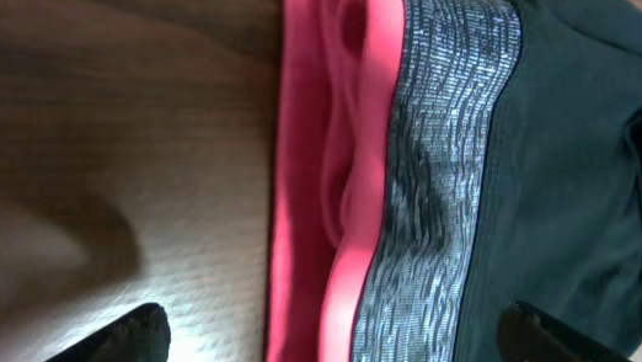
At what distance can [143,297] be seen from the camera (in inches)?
4.41

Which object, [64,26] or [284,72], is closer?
[64,26]

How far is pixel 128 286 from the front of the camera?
110 millimetres

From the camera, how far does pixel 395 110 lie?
98 millimetres

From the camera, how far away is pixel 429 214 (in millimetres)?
108

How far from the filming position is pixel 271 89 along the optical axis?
0.406 feet

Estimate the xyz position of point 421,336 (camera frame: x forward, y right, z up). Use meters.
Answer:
(0.120, 0.030, -0.047)

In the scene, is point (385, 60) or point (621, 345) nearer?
point (385, 60)

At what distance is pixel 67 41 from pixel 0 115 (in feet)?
0.07

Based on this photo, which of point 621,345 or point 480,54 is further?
point 621,345

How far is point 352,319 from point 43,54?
10.0 centimetres

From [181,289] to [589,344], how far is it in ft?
0.33

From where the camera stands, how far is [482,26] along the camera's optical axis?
10.4cm

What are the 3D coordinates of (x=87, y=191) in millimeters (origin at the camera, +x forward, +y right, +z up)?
(102, -58, -3)

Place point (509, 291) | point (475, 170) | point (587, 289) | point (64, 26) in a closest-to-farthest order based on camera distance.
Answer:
point (64, 26) → point (475, 170) → point (509, 291) → point (587, 289)

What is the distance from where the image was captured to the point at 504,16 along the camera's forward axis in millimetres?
108

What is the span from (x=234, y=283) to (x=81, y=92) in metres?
0.07

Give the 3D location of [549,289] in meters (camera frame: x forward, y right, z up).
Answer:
(0.217, 0.127, -0.061)

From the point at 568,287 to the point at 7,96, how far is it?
0.869ft

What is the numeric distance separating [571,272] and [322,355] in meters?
0.18

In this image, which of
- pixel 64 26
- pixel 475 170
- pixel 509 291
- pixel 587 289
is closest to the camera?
pixel 64 26

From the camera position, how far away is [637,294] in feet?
0.84

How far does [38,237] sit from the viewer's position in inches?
3.84
